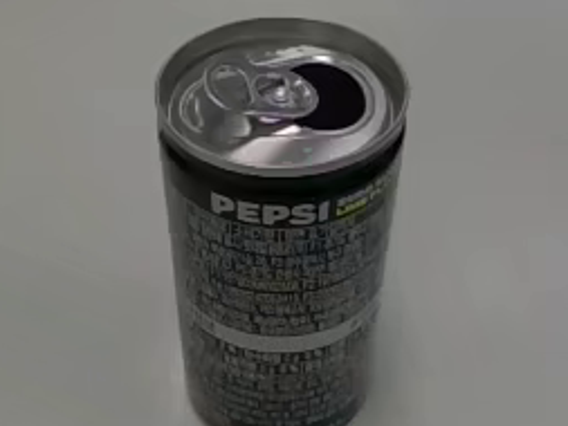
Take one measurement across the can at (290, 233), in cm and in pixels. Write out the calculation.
True size ≈ 4.7 cm
Endpoints: (171, 233), (387, 233)
Apparent size = 387 - 171 = 216 px
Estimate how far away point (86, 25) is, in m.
0.392
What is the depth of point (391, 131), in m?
0.175
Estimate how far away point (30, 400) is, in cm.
25.7
